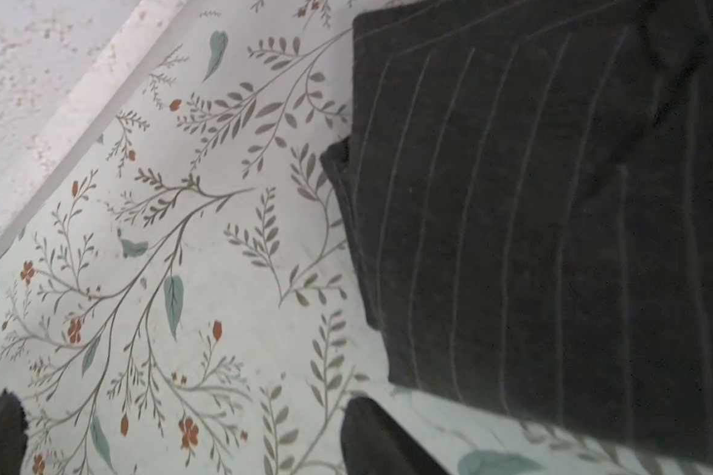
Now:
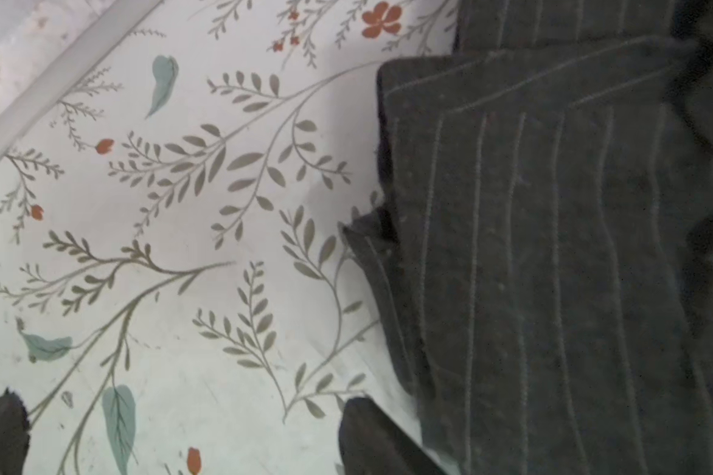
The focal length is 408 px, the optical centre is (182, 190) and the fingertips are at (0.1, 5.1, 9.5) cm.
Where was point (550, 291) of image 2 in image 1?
[463, 196]
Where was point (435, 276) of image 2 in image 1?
[363, 184]
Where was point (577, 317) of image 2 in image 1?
[478, 216]
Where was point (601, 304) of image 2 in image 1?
[501, 206]
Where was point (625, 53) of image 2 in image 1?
out of view
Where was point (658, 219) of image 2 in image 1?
[588, 134]
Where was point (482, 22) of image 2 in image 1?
out of view
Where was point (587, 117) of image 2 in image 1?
[539, 45]
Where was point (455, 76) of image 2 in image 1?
[410, 22]
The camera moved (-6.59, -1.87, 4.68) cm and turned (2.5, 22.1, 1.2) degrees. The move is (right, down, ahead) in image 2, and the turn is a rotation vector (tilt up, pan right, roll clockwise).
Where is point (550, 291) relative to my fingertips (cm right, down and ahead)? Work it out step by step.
Same point in image 1: (463, 196)
Lens distortion: small
With the camera's turn undone = (463, 196) rotated by (-2.5, -22.1, -1.2) degrees = (273, 208)
Disparity in x = 273 − 550 = -277 px
Pixels from centre = 273 − 182 = 91 px
Depth = (focal length × move right − pixels from centre × move ahead) / disparity = (408 × (-6.59) − 91 × 4.68) / (-277) = (-2688.72 − 425.88) / (-277) = -3114.6 / (-277) = 11.2 cm
Right of the camera ≈ 10.1 cm
Down from the camera ≈ 2.6 cm
Offset = (right, down, depth) − fingertips = (10.1, 2.6, 11.2) − (0.1, 5.1, 9.5) = (10.0, -2.5, 1.7) cm
Would closing now pinch that exact spot? no
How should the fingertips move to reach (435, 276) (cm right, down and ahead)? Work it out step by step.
Same point in image 1: (363, 184)
Lens distortion: small
With the camera's turn undone = (363, 184) rotated by (-2.5, -22.1, -1.2) degrees = (195, 200)
Disparity in x = 195 − 435 = -240 px
Pixels from centre = 195 − 182 = 13 px
Depth = (focal length × move right − pixels from centre × move ahead) / disparity = (408 × (-6.59) − 13 × 4.68) / (-240) = (-2688.72 − 60.84) / (-240) = -2749.56 / (-240) = 11.5 cm
Right of the camera = (x − centre x) × depth / focal length = (435 − 182) × 11.5 / 408 = 7.1 cm
Down from the camera = (y − centre y) × depth / focal length = (276 − 190) × 11.5 / 408 = 2.4 cm
Offset = (right, down, depth) − fingertips = (7.1, 2.4, 11.5) − (0.1, 5.1, 9.5) = (7.0, -2.7, 2.0) cm
Would closing now pinch that exact spot? no
